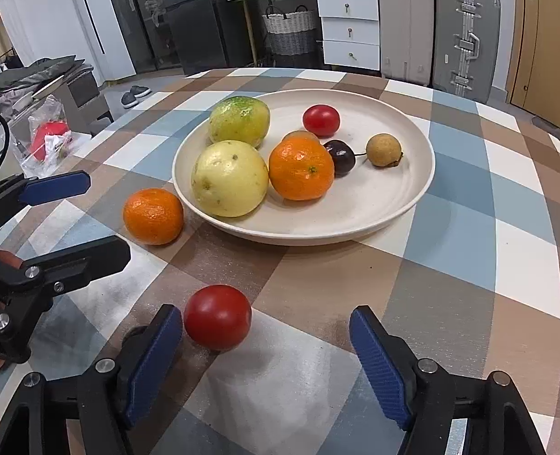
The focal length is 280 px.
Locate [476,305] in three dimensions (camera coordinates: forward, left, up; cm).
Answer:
(12.5, -11.2, -4.2)

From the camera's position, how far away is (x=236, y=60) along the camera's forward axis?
1.793 m

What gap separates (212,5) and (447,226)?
2.045 meters

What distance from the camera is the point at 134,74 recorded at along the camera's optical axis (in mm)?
2423

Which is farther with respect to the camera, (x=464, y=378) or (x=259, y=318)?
(x=259, y=318)

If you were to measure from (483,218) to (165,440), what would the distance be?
24.0cm

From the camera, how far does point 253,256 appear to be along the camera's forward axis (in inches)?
6.51

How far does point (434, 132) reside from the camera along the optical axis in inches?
9.55

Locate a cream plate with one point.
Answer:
[395,211]

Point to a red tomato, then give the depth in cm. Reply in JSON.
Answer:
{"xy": [218, 316], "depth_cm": 11.3}

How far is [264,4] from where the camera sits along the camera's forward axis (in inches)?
63.60

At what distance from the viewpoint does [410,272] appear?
146mm

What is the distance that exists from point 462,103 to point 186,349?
0.410 metres

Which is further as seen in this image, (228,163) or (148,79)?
(148,79)

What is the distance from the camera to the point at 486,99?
1074 mm

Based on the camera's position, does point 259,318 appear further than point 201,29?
No

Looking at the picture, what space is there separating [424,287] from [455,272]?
25 millimetres

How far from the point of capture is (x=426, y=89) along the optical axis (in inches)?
12.56

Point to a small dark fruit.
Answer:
(136,335)

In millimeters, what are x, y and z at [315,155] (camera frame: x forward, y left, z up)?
(162, -21, 43)
